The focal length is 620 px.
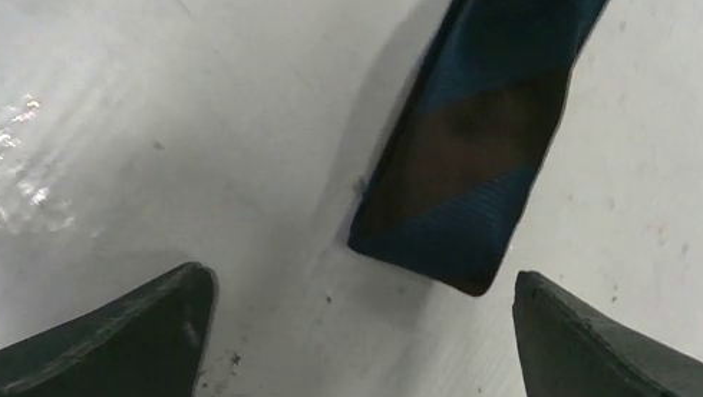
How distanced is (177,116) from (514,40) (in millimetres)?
90

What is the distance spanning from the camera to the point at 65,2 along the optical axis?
0.14 m

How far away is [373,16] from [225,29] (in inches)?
1.58

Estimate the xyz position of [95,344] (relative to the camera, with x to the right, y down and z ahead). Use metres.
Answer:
(-0.039, 0.022, 0.095)

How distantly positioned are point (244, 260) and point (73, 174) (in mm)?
44

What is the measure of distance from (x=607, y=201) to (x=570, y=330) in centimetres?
10.8

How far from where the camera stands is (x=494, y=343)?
0.18 metres

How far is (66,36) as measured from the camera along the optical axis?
0.14 metres

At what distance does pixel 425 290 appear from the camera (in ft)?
0.58

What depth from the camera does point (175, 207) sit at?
0.15m

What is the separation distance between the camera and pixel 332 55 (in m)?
0.17

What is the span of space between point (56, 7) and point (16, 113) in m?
0.03

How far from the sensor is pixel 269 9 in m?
0.16

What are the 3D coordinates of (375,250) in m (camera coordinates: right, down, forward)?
(0.006, 0.013, 0.157)

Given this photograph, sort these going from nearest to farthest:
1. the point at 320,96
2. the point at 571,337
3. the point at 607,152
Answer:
the point at 571,337 < the point at 320,96 < the point at 607,152

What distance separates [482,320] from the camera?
7.17 inches

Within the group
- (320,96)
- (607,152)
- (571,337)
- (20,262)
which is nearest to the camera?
(571,337)

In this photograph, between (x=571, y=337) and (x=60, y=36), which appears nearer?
(x=571, y=337)

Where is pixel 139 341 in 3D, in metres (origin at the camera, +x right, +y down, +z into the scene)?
(-0.037, 0.025, 0.110)

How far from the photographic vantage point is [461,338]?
0.589ft

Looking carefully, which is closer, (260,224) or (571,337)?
(571,337)

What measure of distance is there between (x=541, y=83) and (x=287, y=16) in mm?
70

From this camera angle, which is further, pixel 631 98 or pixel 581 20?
pixel 631 98
